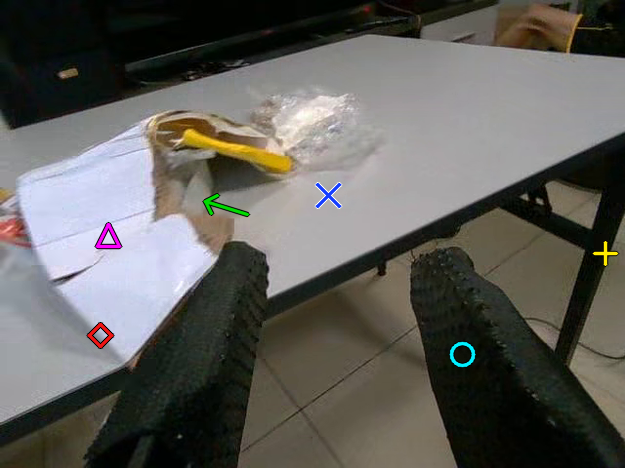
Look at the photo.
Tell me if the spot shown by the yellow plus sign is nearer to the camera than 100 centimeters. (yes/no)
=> Yes
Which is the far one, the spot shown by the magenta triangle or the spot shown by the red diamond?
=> The spot shown by the magenta triangle
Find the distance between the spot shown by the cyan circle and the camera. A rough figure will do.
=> About 7 centimeters
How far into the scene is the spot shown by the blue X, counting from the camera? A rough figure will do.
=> About 33 centimeters
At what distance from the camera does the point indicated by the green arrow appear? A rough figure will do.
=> About 35 centimeters
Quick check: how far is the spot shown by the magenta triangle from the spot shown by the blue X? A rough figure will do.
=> About 17 centimeters
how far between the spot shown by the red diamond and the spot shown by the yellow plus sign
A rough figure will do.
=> About 66 centimeters
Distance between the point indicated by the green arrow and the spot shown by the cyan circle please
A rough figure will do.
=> About 31 centimeters
